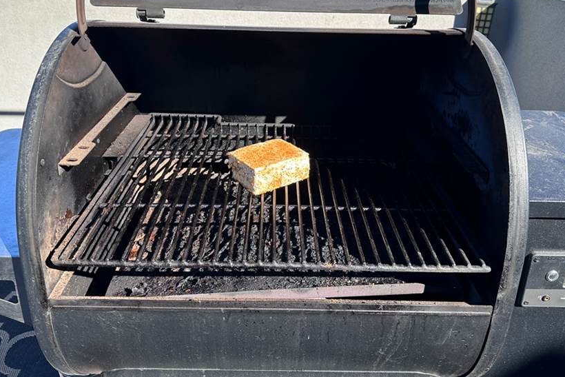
Tell me the actual length of the block of tofu.

The longest measurement of the block of tofu is around 10.4 cm.

the depth at the block of tofu?

The camera sees the block of tofu at a depth of 66.9 cm.

distance from the block of tofu at <269, 165> to the cooking grate at <275, 224>?

The distance of the block of tofu at <269, 165> from the cooking grate at <275, 224> is about 9.1 cm.

